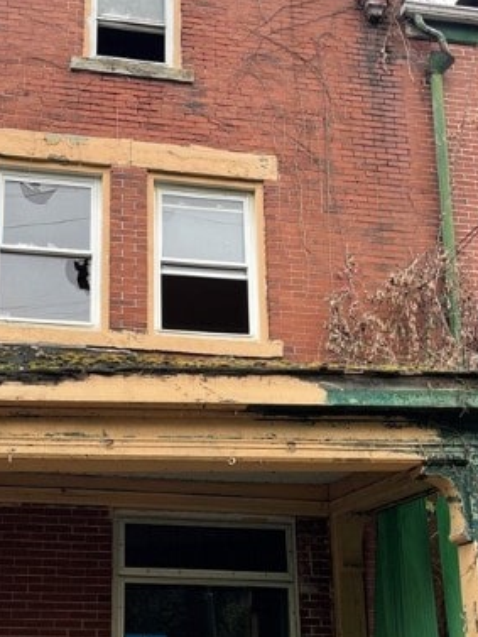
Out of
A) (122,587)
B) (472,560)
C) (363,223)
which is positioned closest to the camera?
(472,560)

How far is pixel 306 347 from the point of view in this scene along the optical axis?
851 centimetres

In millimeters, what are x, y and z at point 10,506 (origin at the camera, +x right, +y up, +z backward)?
(-1890, -1555, -7529)

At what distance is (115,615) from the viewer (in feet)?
24.6

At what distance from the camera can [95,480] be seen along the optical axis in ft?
24.9

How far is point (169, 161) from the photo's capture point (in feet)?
28.8

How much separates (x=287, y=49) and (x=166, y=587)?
5.42 meters

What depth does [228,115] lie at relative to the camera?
9201mm

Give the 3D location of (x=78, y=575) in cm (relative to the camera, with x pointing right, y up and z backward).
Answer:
(-132, -213, -751)

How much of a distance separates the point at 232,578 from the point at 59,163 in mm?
4022

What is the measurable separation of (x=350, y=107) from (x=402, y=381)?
432 cm

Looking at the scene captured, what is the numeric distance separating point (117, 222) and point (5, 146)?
121 centimetres

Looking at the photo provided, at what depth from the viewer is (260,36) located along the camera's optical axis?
31.6 ft

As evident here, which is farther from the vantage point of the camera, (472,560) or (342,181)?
(342,181)

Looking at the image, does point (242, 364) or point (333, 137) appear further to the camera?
point (333, 137)

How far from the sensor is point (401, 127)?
381 inches

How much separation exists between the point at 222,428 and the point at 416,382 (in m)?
1.30

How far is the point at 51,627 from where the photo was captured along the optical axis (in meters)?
7.30

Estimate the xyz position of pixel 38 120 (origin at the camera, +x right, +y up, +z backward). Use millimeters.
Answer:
(-1856, 1815, -8621)

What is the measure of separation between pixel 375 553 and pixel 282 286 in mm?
2522

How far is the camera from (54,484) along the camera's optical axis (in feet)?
24.7

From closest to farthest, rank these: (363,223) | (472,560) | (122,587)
(472,560), (122,587), (363,223)

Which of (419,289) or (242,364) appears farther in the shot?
(419,289)
